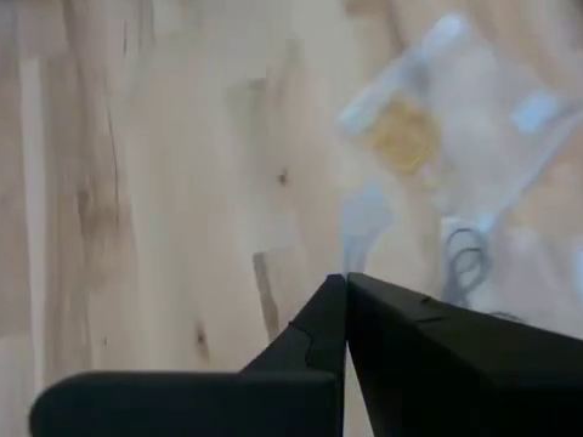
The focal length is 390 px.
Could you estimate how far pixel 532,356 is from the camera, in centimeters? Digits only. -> 5.0
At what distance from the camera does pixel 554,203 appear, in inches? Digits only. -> 12.3
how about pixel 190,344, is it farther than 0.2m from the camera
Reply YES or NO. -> YES
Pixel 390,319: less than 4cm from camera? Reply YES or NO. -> NO
